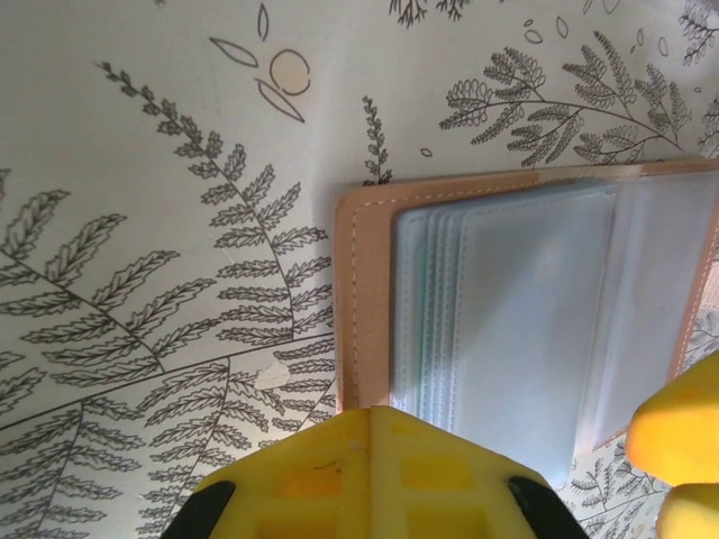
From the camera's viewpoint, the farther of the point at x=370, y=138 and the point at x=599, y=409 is the point at x=599, y=409.
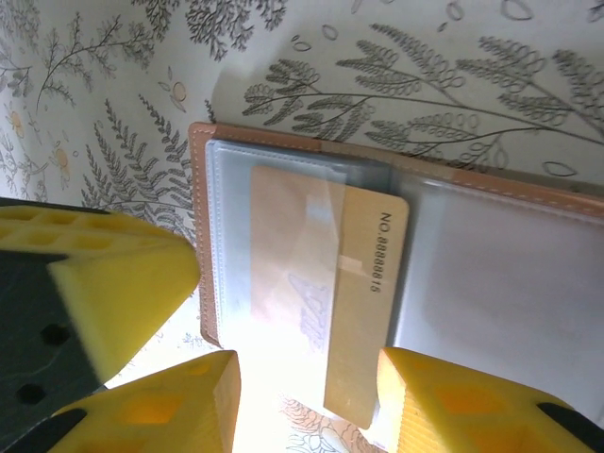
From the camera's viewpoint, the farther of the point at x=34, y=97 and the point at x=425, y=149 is the point at x=34, y=97.
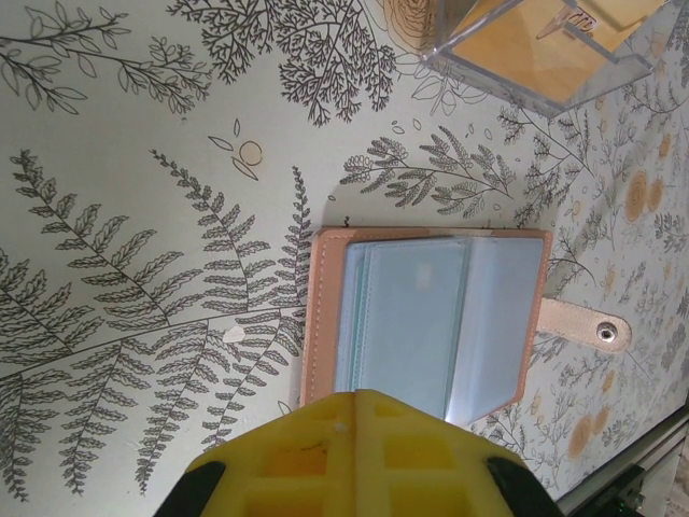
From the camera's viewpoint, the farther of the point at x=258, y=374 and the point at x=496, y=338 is the point at x=496, y=338.
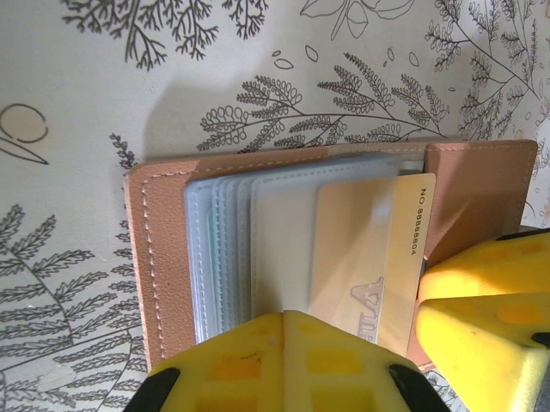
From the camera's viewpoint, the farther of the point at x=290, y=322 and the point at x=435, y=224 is the point at x=435, y=224.
